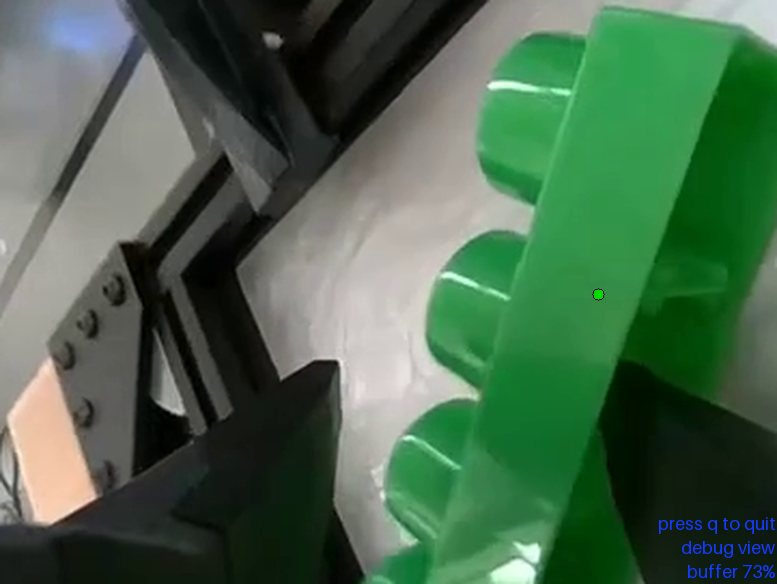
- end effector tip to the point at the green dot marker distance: 1.3 in.
